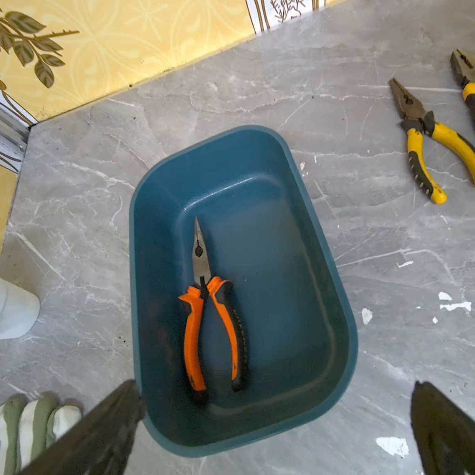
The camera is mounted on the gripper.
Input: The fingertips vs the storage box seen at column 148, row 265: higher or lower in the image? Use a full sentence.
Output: The fingertips are lower in the image.
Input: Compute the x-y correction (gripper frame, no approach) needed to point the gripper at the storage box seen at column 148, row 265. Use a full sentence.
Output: It's 11.5 cm left and 4.8 cm down in the gripper's frame.
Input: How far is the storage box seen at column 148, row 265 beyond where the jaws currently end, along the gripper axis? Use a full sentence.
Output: For the fingertips to be even with the storage box seen at column 148, row 265, the arm must advance 15.8 cm.
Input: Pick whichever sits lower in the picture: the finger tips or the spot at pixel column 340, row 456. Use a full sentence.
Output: In the picture, the spot at pixel column 340, row 456 appears lower than the finger tips.
